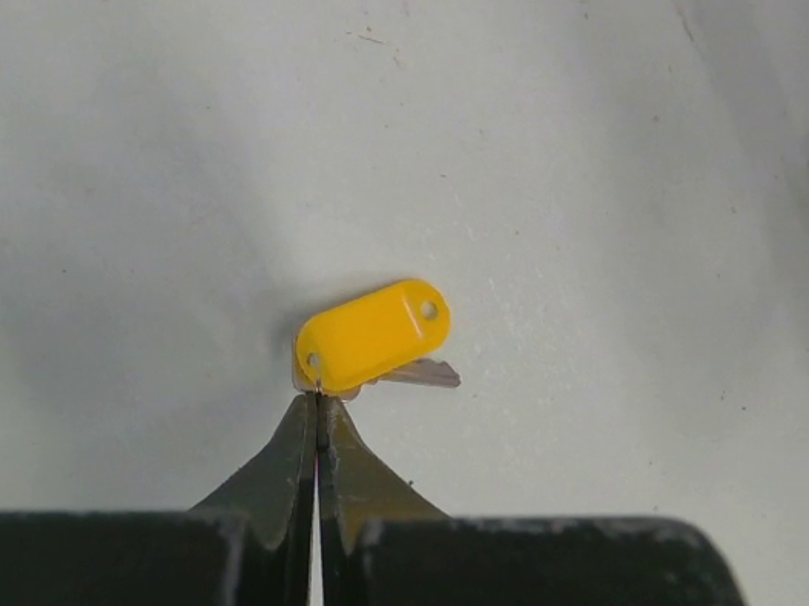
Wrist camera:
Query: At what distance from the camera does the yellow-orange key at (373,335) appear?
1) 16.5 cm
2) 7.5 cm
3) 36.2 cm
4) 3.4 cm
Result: 1
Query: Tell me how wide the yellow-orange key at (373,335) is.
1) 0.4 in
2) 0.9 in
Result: 2
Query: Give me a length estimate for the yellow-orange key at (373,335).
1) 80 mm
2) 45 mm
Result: 2
